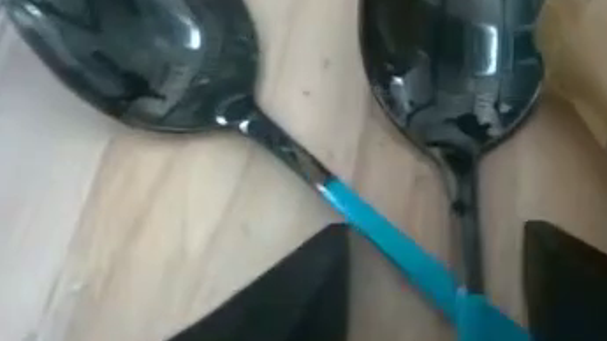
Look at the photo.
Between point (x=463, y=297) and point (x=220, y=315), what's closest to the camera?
point (x=220, y=315)
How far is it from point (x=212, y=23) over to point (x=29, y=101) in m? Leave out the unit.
0.045
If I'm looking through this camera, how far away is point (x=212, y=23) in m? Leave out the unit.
0.119
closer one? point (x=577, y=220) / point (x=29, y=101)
point (x=577, y=220)
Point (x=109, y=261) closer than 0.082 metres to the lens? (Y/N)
N.
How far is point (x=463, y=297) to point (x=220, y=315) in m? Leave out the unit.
0.047
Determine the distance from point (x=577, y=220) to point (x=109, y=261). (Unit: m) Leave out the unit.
0.089
